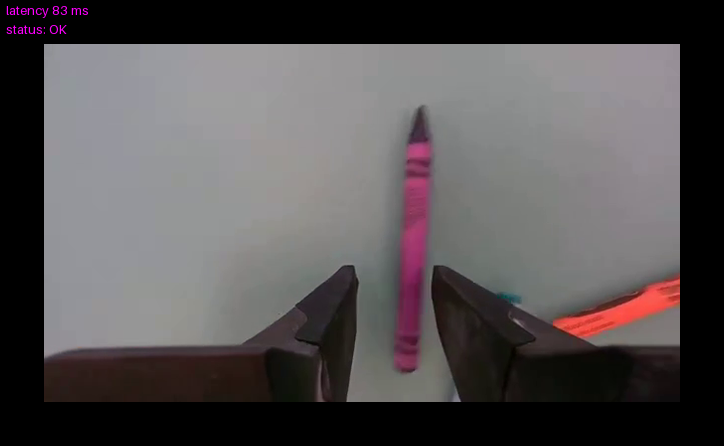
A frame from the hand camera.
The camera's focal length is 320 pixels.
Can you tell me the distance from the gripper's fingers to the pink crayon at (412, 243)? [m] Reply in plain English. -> The Euclidean distance from the gripper fingertips to the pink crayon at (412, 243) is 0.014 m.
